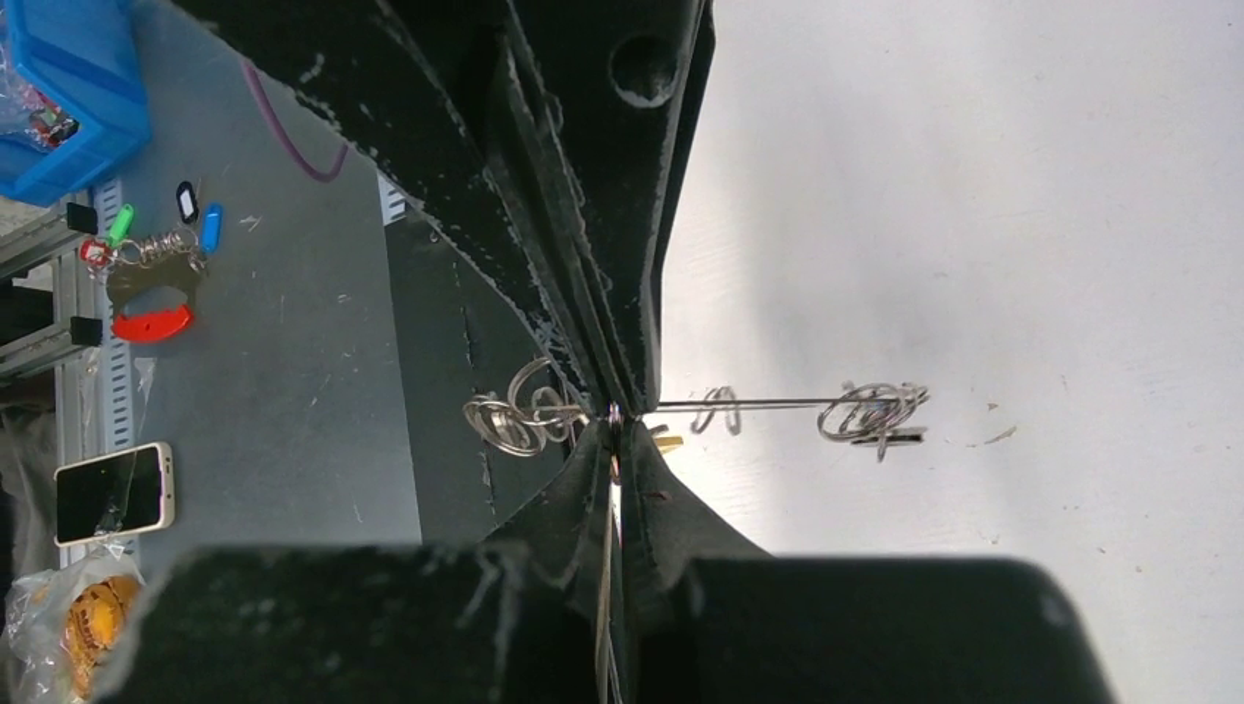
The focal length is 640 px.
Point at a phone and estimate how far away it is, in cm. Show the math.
Location: (115, 487)
Edge pixels: (106, 454), (120, 535)
Size in pixels = √((120 - 106)² + (535 - 454)²) = 82 px
Physical size ≈ 8.1 cm
Depth = focal length × physical size / size in pixels = 640 × 8.1 / 82 = 63.2 cm
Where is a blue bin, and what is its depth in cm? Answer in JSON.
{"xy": [71, 37], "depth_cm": 60.6}
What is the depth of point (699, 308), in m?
0.411
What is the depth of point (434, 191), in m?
0.084
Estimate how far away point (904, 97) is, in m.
0.377
